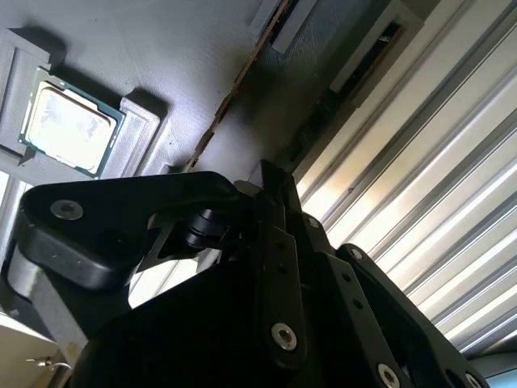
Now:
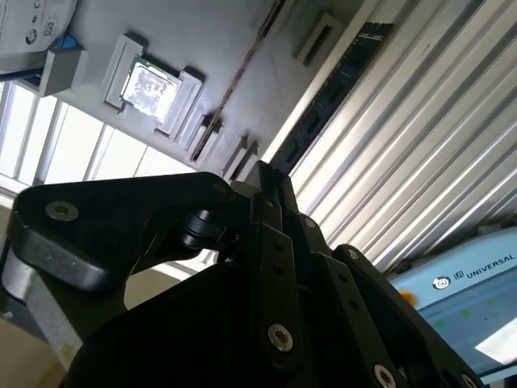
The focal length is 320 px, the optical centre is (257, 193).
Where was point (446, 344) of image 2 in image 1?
on the gripper
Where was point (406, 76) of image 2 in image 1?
[501, 111]
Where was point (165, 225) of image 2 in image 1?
on the gripper
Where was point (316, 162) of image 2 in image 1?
[342, 233]
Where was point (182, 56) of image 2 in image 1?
[125, 70]
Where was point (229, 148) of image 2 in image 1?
hidden
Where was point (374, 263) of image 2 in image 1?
hidden
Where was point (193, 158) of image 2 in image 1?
hidden
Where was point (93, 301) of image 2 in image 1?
on the gripper
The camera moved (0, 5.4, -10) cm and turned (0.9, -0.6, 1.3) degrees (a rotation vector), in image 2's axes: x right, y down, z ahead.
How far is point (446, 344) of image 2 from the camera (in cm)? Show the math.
Same point in image 1: it moves with the camera, so can't triangulate
Estimated depth ≈ 8.5 cm
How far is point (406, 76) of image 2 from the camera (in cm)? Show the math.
Same point in image 1: (501, 111)
Lens distortion: small
With the camera's turn undone = (501, 111) rotated by (-0.9, 0.6, -1.3) degrees = (503, 110)
Disparity in x = 503 - 406 = 97 px
Pixels from centre = 503 - 257 = 246 px
Depth = (focal length · move right - pixels from centre · move ahead) / disparity = (320 · 0 - 246 · (-10)) / 97 = (0 - (-2460)) / 97 = 2460 / 97 = 25.4 cm
